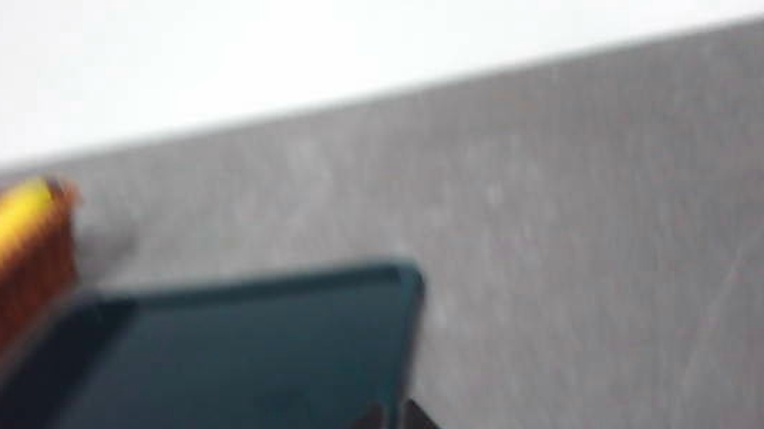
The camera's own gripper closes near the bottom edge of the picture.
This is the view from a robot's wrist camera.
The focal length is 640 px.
1. distance left right from fingers to the black tray seen at (x=195, y=375) in mm?
That's 112 mm left.
2. Is the black tray seen at (x=195, y=375) still farther away than 500 mm along the line the tool tip is pointing? Yes or no?
no
